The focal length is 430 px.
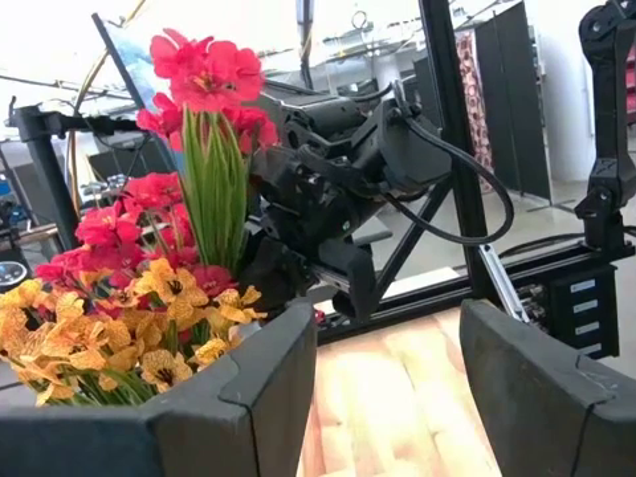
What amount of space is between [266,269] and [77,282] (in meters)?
0.126

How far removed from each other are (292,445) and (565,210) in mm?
4015

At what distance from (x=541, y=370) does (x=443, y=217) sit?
674 millimetres

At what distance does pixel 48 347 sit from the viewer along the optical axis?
226 millimetres

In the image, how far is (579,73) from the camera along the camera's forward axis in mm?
3465

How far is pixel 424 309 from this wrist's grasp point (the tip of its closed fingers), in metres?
0.644

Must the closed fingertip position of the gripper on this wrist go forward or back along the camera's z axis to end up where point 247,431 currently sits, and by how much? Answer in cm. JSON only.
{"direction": "back", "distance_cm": 5.0}

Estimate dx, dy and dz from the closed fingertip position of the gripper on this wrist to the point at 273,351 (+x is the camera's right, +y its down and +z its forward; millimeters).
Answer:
(-26, 0, -31)

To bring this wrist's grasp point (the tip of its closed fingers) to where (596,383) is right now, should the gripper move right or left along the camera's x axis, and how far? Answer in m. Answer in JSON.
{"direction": "right", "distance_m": 0.023}

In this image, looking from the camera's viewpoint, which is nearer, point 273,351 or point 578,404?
point 578,404

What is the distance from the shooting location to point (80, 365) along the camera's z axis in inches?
8.92

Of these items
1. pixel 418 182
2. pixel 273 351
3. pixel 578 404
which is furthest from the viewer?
pixel 418 182

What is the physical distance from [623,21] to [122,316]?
0.758 m

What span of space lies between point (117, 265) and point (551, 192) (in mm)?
4062

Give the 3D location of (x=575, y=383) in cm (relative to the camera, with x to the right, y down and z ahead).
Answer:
(3.9, 2.2, 6.1)

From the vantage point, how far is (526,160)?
149.61 inches

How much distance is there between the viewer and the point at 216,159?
28.6 centimetres

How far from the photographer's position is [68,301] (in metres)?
0.252

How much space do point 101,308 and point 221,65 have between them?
0.526 feet

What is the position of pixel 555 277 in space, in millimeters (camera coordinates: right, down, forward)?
(415, 68, 716)

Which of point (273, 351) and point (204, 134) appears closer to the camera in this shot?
point (273, 351)

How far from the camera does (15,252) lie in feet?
12.504

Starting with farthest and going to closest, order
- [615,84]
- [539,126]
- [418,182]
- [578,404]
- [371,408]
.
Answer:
[539,126] → [615,84] → [371,408] → [418,182] → [578,404]

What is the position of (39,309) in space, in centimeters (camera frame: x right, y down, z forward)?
(-16.2, 4.1, 26.1)

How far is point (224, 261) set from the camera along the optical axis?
314mm

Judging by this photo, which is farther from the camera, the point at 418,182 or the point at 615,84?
the point at 615,84

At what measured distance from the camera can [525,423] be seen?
0.236 feet
